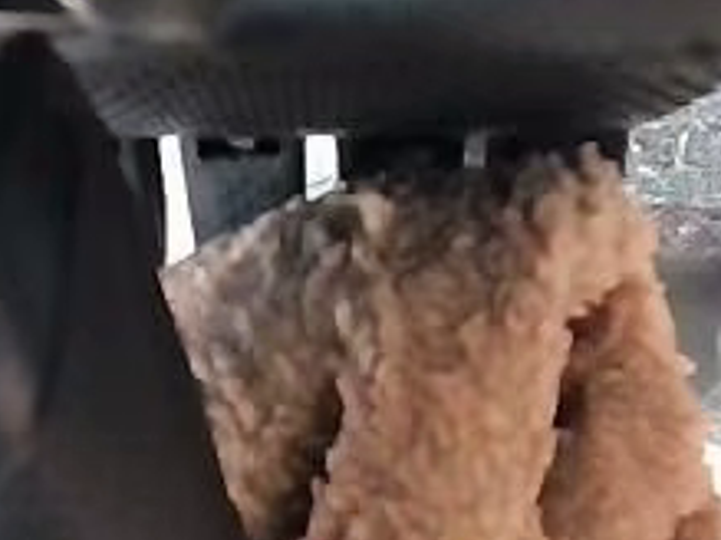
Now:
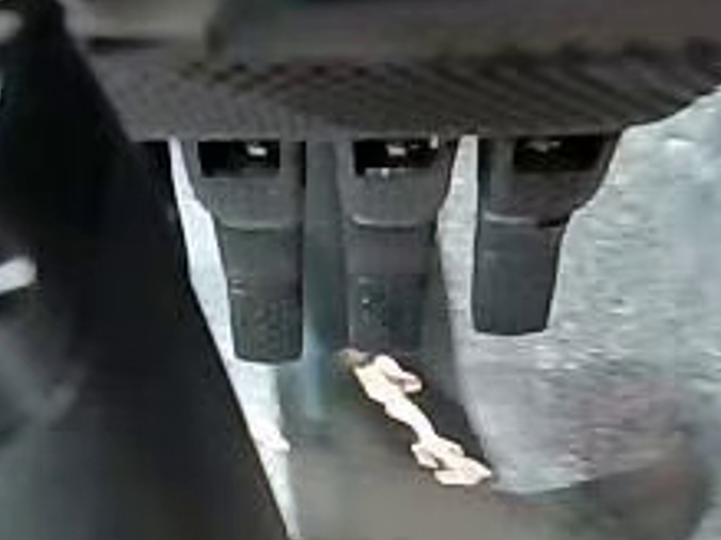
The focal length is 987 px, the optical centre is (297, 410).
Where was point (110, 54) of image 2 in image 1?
on the gripper
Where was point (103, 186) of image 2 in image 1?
on the gripper
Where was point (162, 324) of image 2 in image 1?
on the gripper
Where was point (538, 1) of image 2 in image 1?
on the gripper
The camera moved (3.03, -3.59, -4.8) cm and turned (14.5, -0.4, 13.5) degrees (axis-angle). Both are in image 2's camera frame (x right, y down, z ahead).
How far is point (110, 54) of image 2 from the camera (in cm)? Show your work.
Match in image 1: it moves with the camera, so can't triangulate
Depth ≈ 7.3 cm
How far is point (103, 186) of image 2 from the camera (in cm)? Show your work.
Match in image 1: it moves with the camera, so can't triangulate
Depth ≈ 6.8 cm
